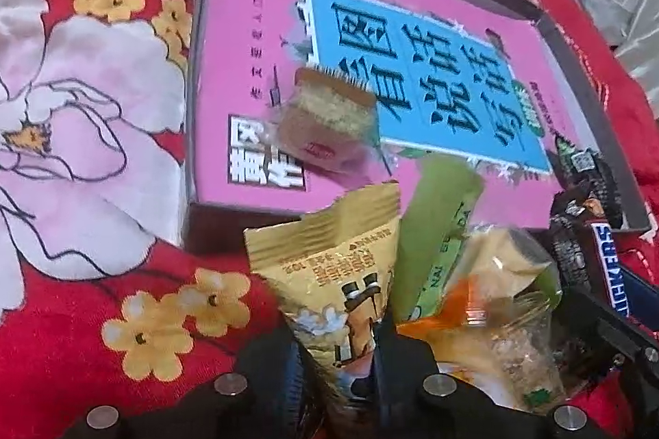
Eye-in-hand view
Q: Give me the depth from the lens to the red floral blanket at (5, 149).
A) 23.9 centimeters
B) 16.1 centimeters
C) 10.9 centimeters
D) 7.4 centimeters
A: C)
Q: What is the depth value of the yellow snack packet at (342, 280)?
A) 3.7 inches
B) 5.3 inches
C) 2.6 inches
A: A)
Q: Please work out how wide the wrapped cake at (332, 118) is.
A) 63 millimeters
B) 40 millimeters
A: B)
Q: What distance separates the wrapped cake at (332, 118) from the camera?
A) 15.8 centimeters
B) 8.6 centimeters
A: A)
